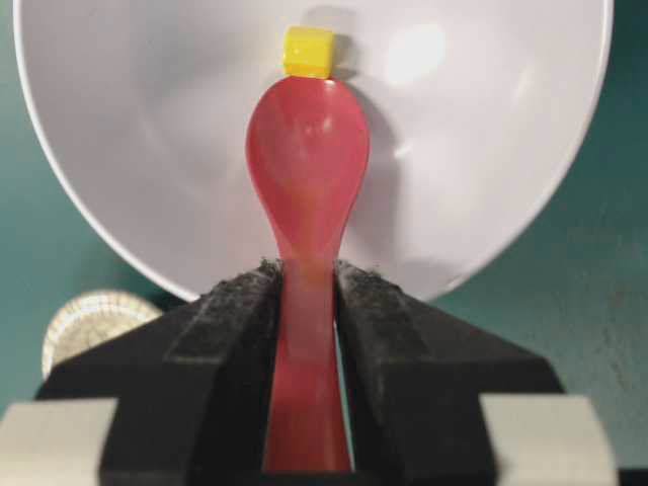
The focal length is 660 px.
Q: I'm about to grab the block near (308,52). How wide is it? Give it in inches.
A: about 0.6 inches
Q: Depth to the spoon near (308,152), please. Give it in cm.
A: about 18.8 centimeters
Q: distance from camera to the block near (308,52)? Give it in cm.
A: about 20.5 centimeters
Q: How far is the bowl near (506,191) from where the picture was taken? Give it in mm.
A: about 178 millimeters
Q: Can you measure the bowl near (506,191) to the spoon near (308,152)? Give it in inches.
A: about 2.2 inches
